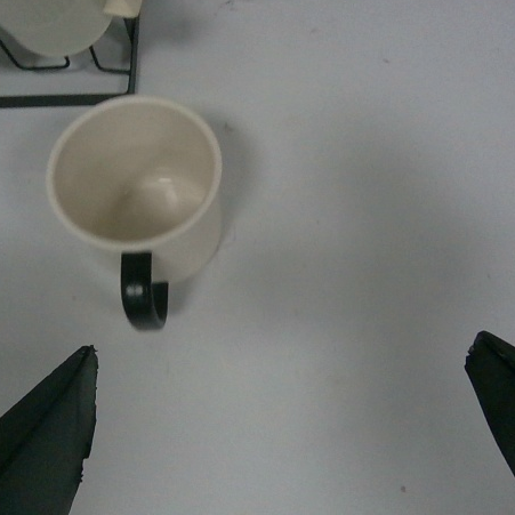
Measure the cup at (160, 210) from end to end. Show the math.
Physical size ≈ 11.7 cm
Opposite edges: (90, 109), (200, 268)
Size in pixels = √((200 − 90)² + (268 − 109)²) = 193 px
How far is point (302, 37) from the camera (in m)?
0.39
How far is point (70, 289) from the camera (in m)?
0.31
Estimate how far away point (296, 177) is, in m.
0.34
